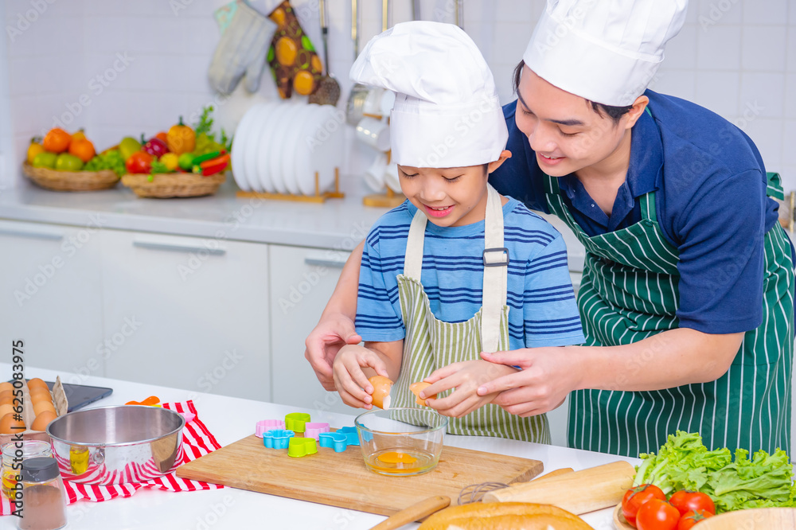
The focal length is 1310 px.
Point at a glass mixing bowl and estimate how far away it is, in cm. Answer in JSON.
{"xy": [401, 440], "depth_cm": 186.6}
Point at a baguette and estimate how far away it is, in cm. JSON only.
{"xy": [505, 518], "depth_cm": 159.1}
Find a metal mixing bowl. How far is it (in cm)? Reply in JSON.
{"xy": [117, 443], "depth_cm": 180.8}
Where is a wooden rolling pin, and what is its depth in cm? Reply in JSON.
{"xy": [574, 489], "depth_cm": 174.3}
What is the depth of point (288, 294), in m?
3.309
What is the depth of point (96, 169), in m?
3.899
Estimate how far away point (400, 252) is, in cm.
217.5
